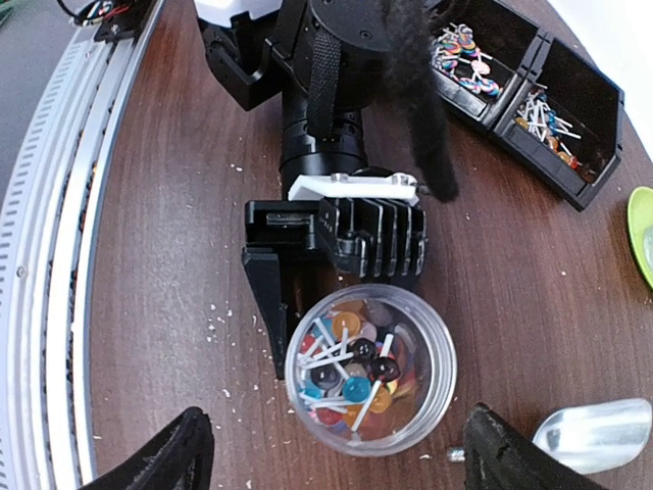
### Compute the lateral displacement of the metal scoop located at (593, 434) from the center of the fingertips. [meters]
Close to 0.204 meters right.

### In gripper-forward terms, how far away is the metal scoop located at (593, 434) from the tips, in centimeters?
Still 5.0 centimeters.

